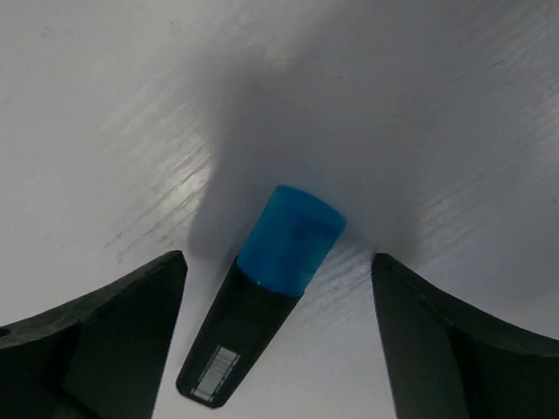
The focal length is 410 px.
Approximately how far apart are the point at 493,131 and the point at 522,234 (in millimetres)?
39

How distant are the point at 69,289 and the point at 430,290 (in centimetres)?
14.4

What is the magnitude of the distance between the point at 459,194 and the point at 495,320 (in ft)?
0.20

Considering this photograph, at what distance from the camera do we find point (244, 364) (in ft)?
0.53

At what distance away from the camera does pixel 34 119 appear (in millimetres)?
146

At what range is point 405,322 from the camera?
0.359 ft

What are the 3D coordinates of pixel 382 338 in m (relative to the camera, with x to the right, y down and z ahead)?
(0.035, 0.043, 0.136)

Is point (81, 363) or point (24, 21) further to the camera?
point (24, 21)

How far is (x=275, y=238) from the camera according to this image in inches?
5.36

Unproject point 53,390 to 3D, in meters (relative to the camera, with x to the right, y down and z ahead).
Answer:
(-0.040, 0.032, 0.073)

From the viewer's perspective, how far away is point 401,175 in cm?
13.7

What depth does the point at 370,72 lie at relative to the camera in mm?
126

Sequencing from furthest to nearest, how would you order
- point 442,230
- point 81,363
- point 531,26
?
point 442,230
point 531,26
point 81,363

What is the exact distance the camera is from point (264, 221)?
0.14m

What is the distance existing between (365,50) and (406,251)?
0.07 meters

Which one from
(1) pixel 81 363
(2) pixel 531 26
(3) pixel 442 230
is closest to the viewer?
(1) pixel 81 363

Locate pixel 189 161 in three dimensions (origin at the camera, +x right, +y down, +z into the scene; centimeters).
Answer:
(-3.1, -1.7, 14.4)

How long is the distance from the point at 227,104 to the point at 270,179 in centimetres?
2.9

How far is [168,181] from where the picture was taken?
14.8 cm

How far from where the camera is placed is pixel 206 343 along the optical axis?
0.16 m

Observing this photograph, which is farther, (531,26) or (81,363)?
(531,26)

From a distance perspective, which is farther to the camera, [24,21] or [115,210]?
[115,210]

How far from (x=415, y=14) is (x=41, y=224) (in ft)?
0.50
